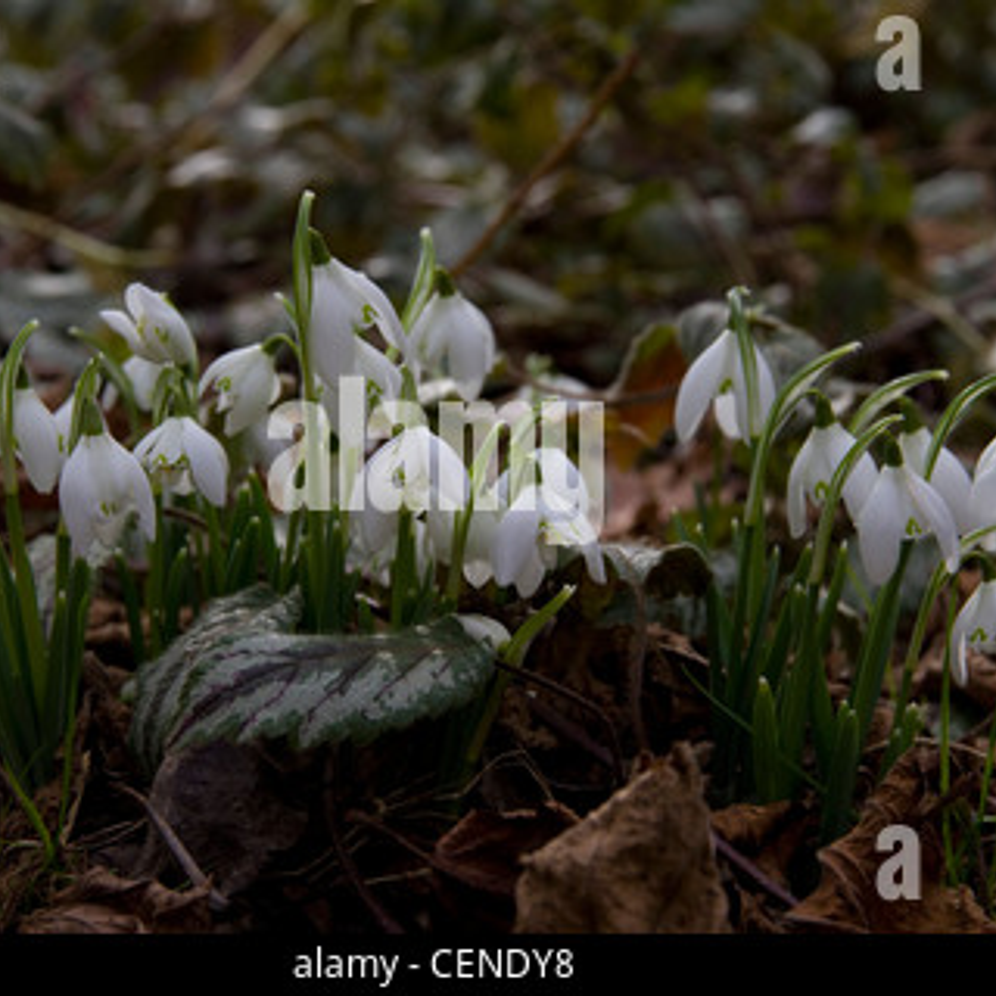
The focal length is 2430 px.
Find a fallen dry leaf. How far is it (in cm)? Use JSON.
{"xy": [863, 863], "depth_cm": 51.6}
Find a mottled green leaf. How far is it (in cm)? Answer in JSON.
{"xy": [297, 680], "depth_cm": 49.6}
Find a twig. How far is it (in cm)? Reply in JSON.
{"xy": [552, 160], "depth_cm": 85.2}
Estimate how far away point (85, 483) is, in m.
0.506
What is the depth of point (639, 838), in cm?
48.8
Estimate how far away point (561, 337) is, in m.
1.044
